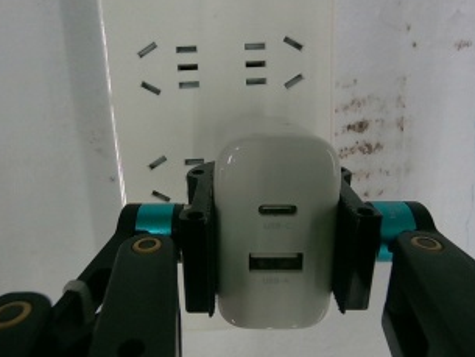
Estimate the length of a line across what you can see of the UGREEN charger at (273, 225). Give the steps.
Real span ≈ 2.9 cm
Endpoints: (218, 225), (334, 225)
Span in the image = 334 - 218 = 116 px
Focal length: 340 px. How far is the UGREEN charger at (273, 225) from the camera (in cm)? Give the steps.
Distance from the camera = focal length · real span / span in the image = 340 · 2.9 / 116 = 8.5 cm
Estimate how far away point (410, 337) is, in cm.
6.6
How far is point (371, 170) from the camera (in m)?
0.17
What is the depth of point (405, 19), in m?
0.15
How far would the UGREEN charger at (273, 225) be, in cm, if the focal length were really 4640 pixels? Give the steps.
Distance from the camera = focal length · real span / span in the image = 4640 · 2.9 / 116 = 116.0 cm
